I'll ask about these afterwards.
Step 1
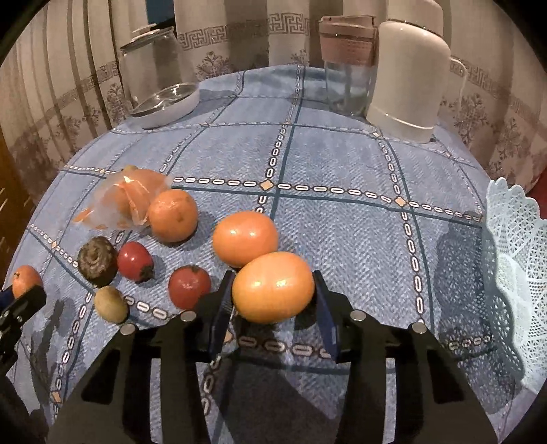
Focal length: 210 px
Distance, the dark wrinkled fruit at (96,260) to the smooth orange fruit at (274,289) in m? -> 0.145m
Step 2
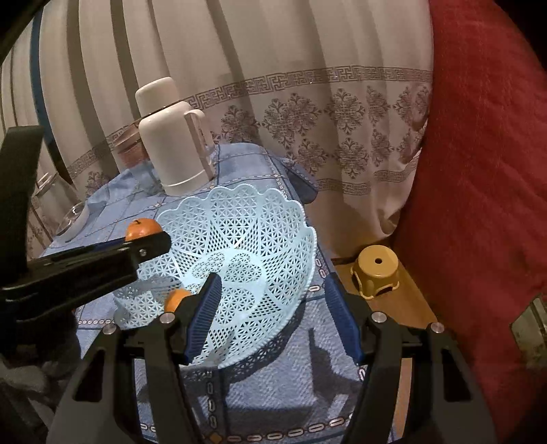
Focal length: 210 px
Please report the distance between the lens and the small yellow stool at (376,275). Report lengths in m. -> 0.817m
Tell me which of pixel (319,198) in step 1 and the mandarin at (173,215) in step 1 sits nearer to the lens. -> The mandarin at (173,215) in step 1
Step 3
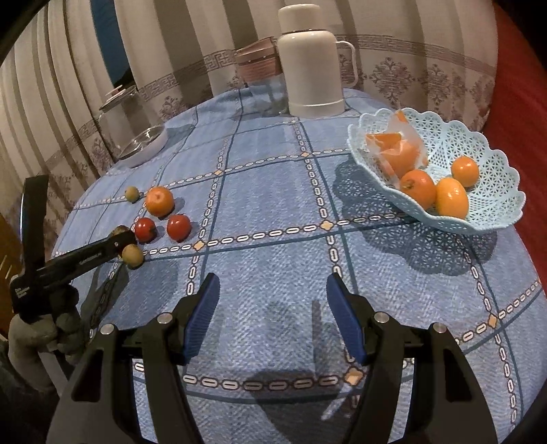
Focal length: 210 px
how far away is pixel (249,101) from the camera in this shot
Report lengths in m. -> 0.482m
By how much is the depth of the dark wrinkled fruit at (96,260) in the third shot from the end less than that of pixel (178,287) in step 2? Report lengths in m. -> 0.103m
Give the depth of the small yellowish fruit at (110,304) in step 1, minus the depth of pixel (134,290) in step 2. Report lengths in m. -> -0.086m
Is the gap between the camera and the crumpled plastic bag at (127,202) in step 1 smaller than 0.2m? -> Yes
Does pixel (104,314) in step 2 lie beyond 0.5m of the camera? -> No
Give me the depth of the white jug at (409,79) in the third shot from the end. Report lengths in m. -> 0.187m
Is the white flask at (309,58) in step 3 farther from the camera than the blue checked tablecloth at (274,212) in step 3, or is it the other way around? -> The white flask
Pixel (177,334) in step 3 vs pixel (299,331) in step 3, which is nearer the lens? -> Pixel (177,334) in step 3
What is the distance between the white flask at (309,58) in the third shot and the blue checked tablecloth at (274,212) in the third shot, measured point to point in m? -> 0.305m
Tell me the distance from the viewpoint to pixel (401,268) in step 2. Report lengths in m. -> 0.932m
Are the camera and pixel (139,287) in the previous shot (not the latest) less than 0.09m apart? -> No
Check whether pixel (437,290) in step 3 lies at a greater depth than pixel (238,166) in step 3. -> No
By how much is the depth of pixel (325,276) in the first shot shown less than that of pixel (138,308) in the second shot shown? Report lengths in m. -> 0.043m
